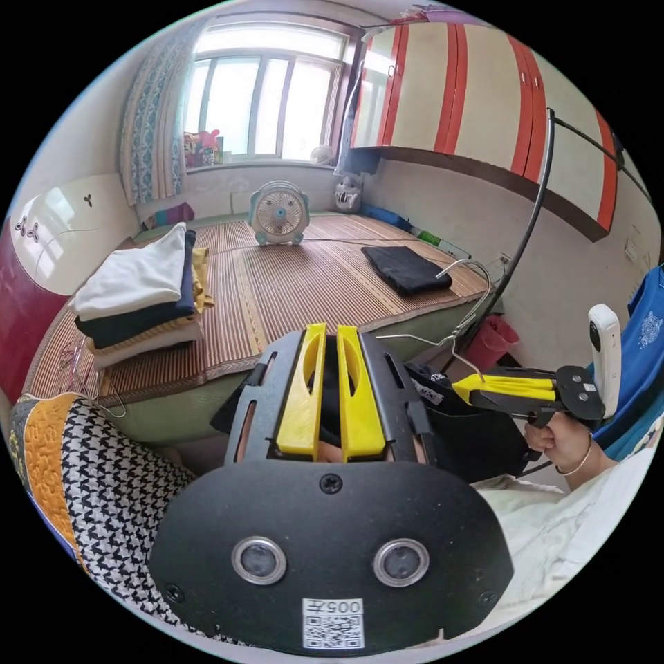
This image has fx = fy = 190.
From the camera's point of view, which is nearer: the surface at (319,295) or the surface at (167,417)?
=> The surface at (167,417).
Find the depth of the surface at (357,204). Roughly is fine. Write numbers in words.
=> Seventy-nine inches.
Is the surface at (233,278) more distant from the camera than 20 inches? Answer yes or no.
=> Yes.
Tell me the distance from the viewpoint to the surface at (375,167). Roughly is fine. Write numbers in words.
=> Seventy-two inches.
